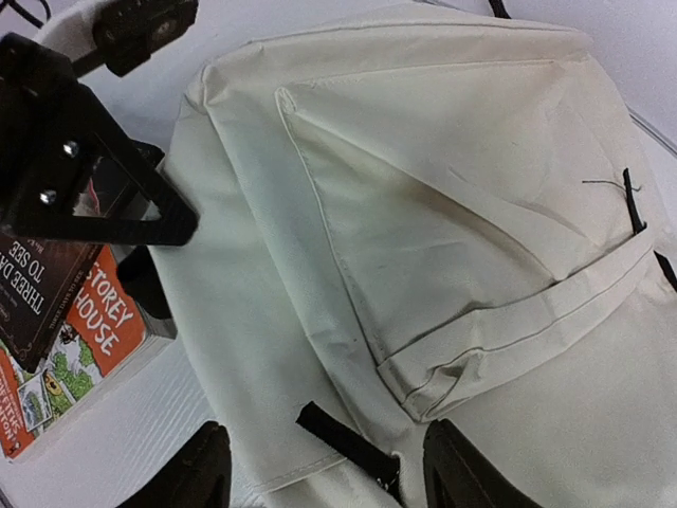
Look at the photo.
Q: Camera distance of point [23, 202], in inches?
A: roughly 4.0 inches
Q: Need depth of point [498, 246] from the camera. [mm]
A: roughly 216 millimetres
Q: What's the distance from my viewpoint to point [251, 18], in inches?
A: roughly 14.2 inches
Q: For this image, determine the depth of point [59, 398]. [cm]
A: roughly 20.5 centimetres
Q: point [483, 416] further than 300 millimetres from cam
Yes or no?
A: no
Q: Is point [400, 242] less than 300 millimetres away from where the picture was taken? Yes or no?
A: yes
